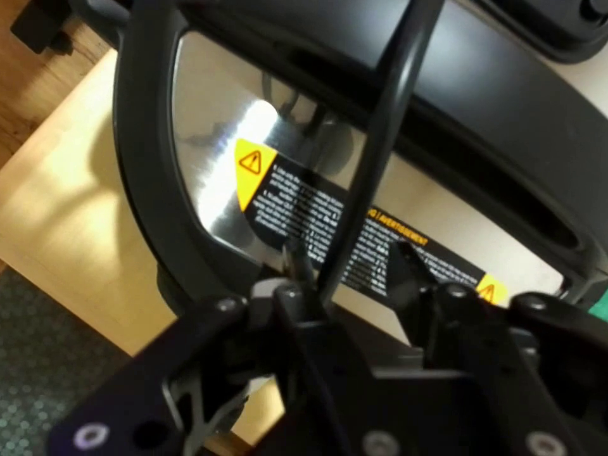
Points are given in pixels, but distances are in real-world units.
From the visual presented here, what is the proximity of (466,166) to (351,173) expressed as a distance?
0.143 ft

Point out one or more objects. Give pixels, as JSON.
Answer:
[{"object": "cable", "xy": [377, 145]}]

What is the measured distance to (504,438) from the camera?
75 millimetres

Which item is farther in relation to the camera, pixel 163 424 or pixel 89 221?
pixel 89 221

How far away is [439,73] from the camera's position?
143mm

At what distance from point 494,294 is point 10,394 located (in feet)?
2.594

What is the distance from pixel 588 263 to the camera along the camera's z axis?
0.681ft

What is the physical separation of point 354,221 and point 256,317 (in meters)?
0.043

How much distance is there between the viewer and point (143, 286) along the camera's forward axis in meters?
0.444

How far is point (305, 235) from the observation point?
0.637 ft

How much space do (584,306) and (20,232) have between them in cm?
44.6

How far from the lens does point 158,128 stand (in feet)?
0.590

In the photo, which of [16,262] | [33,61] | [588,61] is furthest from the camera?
[33,61]

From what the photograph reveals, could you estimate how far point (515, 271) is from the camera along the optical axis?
22.0cm

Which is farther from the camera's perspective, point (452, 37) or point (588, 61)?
point (588, 61)

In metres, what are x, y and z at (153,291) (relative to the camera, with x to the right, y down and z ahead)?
(-0.148, 0.063, 0.448)

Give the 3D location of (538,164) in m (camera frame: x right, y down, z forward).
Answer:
(0.074, -0.020, 0.153)

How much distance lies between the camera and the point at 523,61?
147 millimetres
